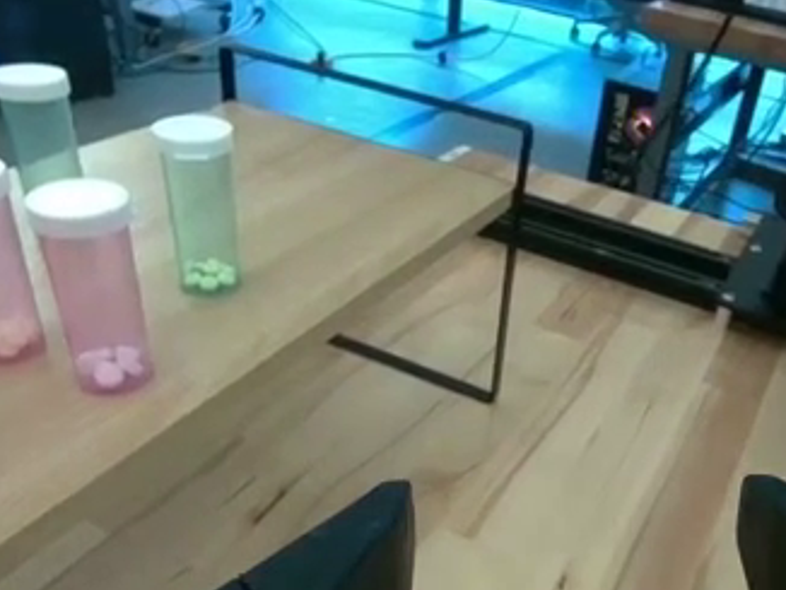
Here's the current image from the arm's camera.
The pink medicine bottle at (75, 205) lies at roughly 21.4 cm from the camera.
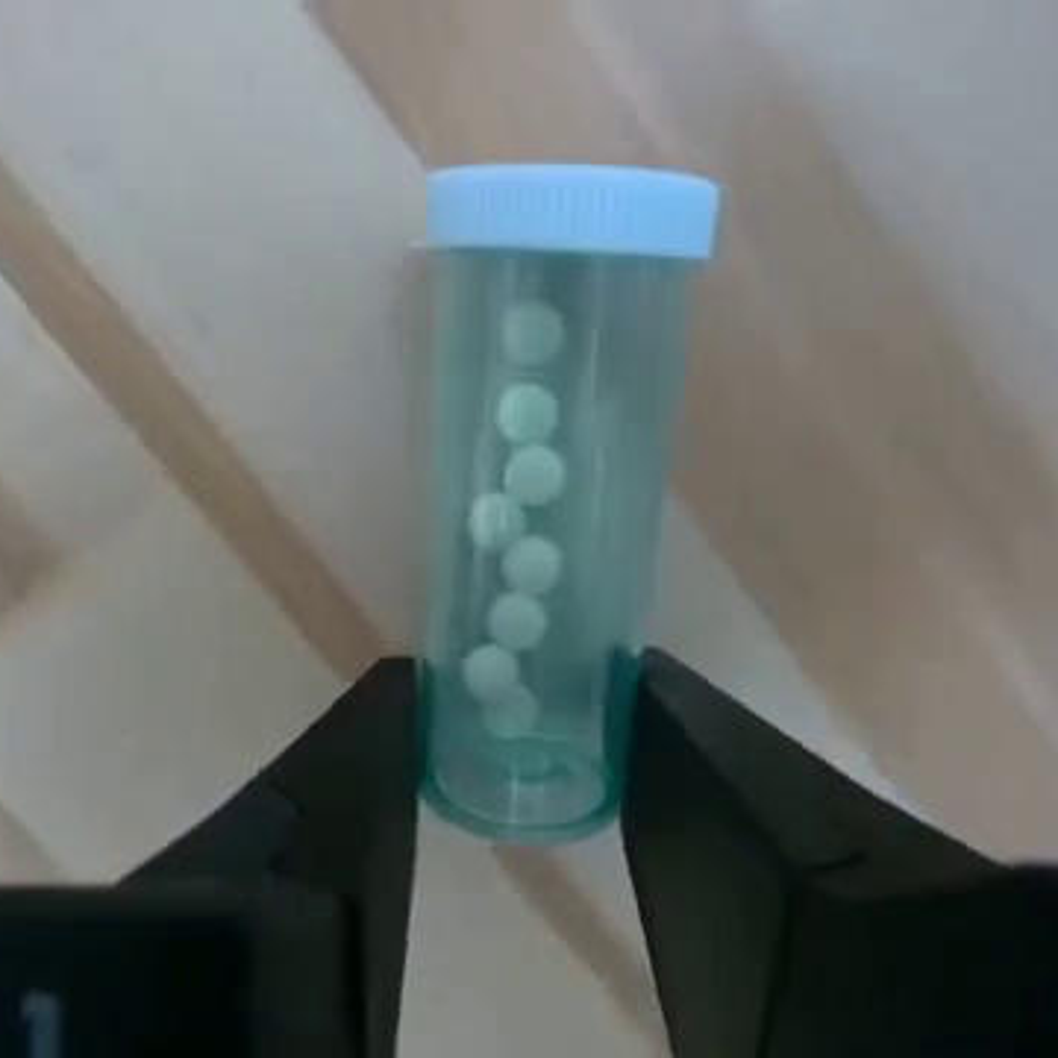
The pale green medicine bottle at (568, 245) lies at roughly 8.0 cm from the camera.
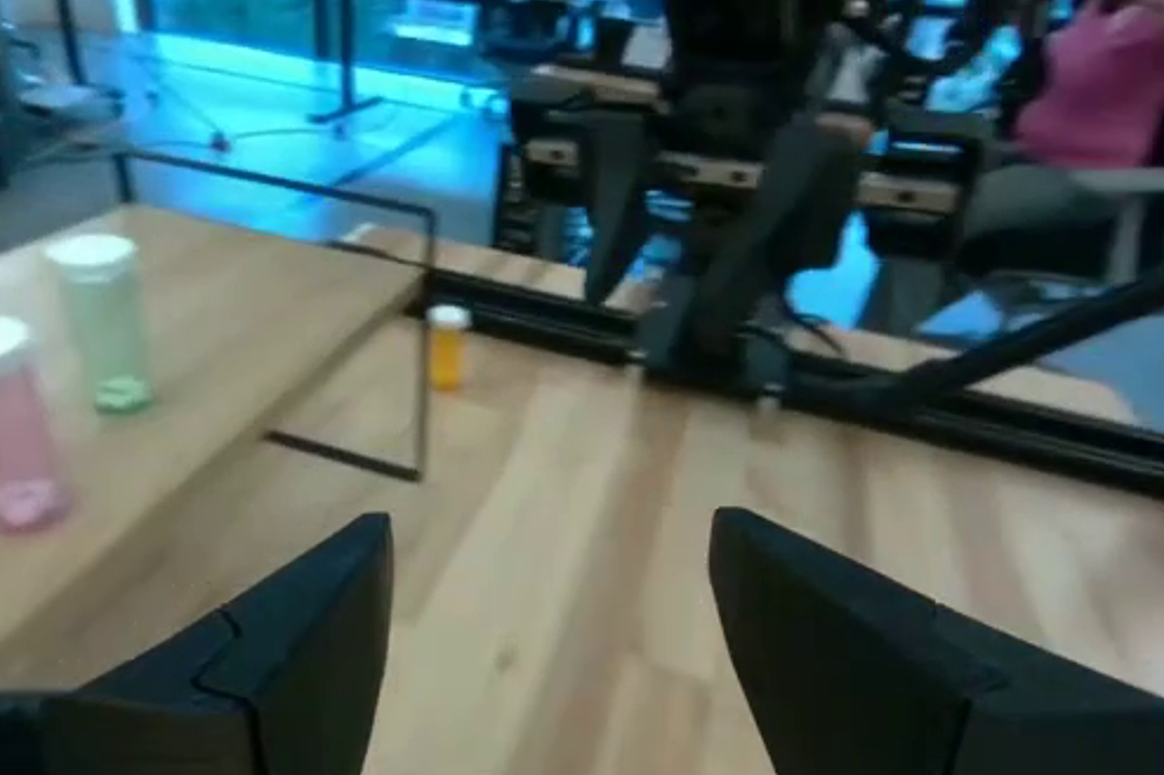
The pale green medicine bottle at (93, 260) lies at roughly 25.5 cm from the camera.
